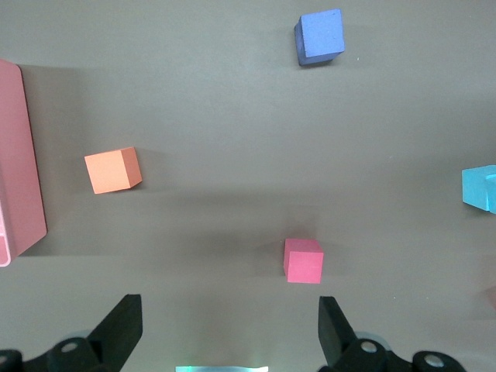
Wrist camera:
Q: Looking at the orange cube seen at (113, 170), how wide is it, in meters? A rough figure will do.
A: approximately 0.08 meters
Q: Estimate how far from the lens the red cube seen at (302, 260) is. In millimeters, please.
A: approximately 511 millimeters
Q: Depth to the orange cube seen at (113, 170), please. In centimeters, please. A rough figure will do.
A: approximately 47 centimeters
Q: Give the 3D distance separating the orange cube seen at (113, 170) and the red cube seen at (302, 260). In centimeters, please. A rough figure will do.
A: approximately 34 centimeters
